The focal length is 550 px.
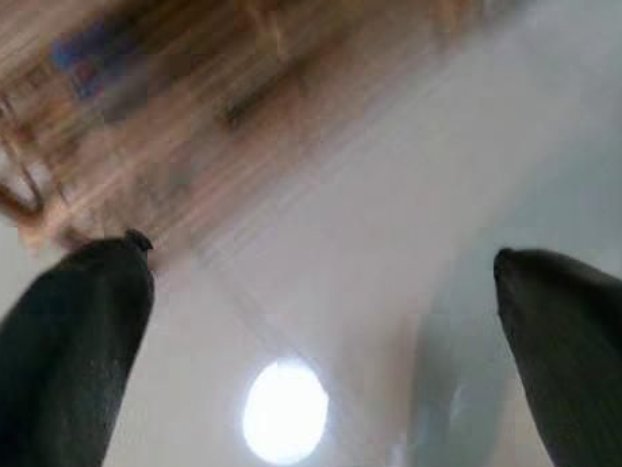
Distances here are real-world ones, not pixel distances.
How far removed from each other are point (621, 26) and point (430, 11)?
29.8 centimetres

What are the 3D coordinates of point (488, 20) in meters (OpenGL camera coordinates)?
(0.281, 0.337, -0.865)

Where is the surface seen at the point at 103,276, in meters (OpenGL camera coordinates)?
(-0.028, -0.006, -0.074)

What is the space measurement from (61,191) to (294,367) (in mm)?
375

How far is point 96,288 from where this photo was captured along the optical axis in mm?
71

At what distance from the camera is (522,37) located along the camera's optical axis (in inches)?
33.84

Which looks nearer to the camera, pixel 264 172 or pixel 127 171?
pixel 127 171

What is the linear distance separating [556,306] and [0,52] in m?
0.322

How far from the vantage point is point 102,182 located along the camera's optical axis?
0.509 metres

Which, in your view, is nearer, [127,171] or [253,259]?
[127,171]

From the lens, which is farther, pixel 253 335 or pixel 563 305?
pixel 253 335

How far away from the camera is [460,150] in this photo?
83.0 cm

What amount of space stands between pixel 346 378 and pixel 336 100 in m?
0.402

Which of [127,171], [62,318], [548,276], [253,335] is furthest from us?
[253,335]

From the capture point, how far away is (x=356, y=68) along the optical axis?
32.76 inches

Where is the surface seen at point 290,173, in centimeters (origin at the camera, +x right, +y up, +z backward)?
(-3.1, 8.7, -79.9)

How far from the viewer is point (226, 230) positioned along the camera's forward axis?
0.772m

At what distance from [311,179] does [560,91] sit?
1.348ft

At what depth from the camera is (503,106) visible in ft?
2.771

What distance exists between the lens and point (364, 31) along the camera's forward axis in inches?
33.10

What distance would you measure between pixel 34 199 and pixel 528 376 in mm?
474

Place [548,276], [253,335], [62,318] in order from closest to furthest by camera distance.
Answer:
[62,318] → [548,276] → [253,335]

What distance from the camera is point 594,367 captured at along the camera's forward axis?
73 millimetres
